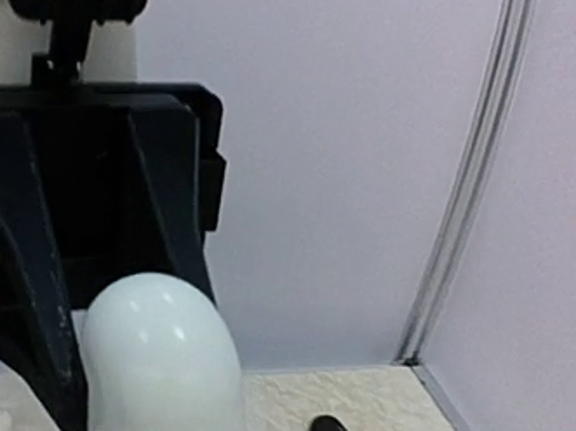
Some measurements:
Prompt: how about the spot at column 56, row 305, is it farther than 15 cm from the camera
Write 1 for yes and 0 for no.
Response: 0

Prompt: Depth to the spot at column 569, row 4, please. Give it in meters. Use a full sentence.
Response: In camera coordinates, the spot at column 569, row 4 has a depth of 0.615 m.

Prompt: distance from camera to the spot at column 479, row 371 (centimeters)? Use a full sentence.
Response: Measured from the camera, the spot at column 479, row 371 is 73.9 cm away.

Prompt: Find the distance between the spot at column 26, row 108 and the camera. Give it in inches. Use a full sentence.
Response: The range from the camera to the spot at column 26, row 108 is 5.6 in.

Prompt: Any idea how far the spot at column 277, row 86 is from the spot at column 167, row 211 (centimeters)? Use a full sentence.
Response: The spot at column 167, row 211 lies at a distance from the spot at column 277, row 86 of about 52.7 cm.

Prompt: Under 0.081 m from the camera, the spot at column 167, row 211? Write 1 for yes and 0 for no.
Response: 0

